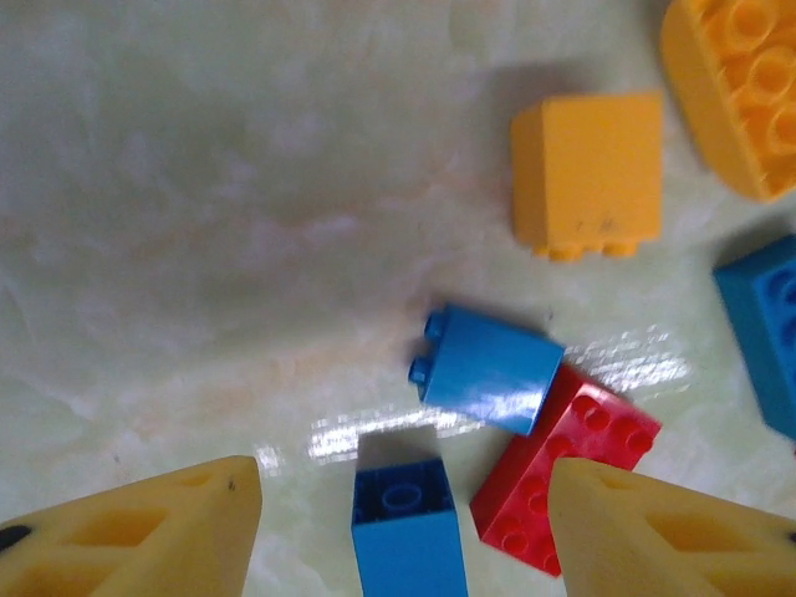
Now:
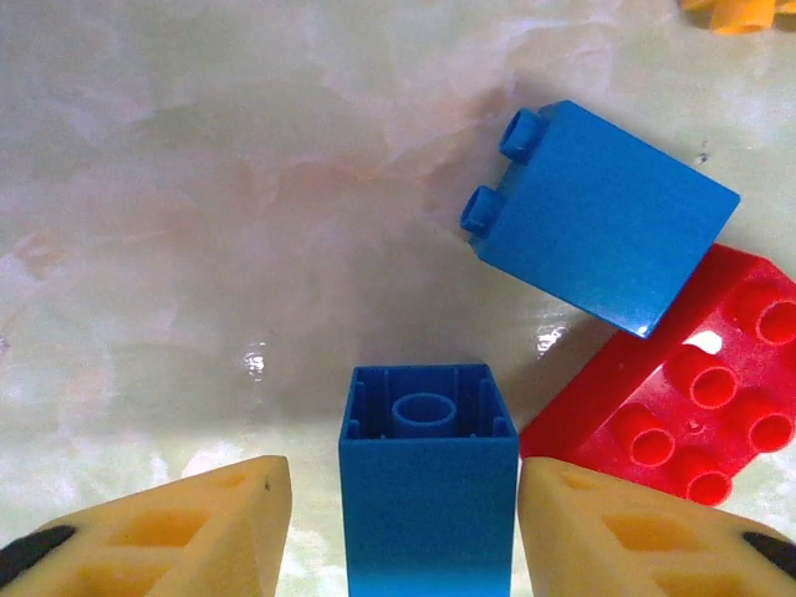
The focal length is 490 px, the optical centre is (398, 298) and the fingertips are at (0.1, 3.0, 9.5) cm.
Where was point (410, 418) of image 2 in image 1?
[393, 504]
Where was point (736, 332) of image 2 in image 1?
[579, 426]
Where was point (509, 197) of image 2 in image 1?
[434, 361]
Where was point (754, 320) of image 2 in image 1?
[584, 420]
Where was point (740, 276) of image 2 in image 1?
[574, 394]
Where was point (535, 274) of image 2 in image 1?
[458, 405]
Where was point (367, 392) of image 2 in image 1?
[365, 488]
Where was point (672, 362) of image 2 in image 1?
[545, 449]
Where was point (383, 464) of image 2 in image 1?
[379, 539]
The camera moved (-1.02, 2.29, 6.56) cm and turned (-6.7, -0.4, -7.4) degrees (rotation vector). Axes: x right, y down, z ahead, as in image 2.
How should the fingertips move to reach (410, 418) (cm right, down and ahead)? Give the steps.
Match in image 1: (393, 504)
Lens distortion: small
With the camera's turn undone = (393, 504) rotated by (6.7, 0.4, 7.4) degrees = (375, 438)
Shift in x = 375 - 410 = -35 px
Pixels from centre = 375 - 398 = -23 px
Depth = (focal length × move right - pixels from centre × move ahead) / shift = (490 × (-1.02) - (-23) × 6.56) / (-35) = (-499.8 - (-150.88)) / (-35) = -348.92 / (-35) = 10.0 cm
Right of the camera = (x - centre x) × depth / focal length = (410 - 398) × 10.0 / 490 = 0.2 cm
Down from the camera = (y - centre y) × depth / focal length = (418 - 298) × 10.0 / 490 = 2.4 cm
Offset = (right, down, depth) - fingertips = (0.2, 2.4, 10.0) - (0.1, 3.0, 9.5) = (0.1, -0.6, 0.5) cm
Would closing now pinch that exact spot? maybe
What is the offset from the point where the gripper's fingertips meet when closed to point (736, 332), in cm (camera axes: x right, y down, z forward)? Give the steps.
Match in image 1: (579, 426)
Lens distortion: small
With the camera's turn undone = (579, 426) rotated by (6.7, 0.4, 7.4) degrees = (564, 388)
Shift in x = 564 - 736 = -172 px
Pixels from centre = 564 - 398 = 166 px
Depth = (focal length × move right - pixels from centre × move ahead) / shift = (490 × (-1.02) - 166 × 6.56) / (-172) = (-499.8 - 1088.96) / (-172) = -1588.76 / (-172) = 9.2 cm
Right of the camera = (x - centre x) × depth / focal length = (736 - 398) × 9.2 / 490 = 6.3 cm
Down from the camera = (y - centre y) × depth / focal length = (332 - 298) × 9.2 / 490 = 0.6 cm
Offset = (right, down, depth) - fingertips = (6.3, 0.6, 9.2) - (0.1, 3.0, 9.5) = (6.2, -2.4, -0.3) cm
Would closing now pinch that exact spot? no
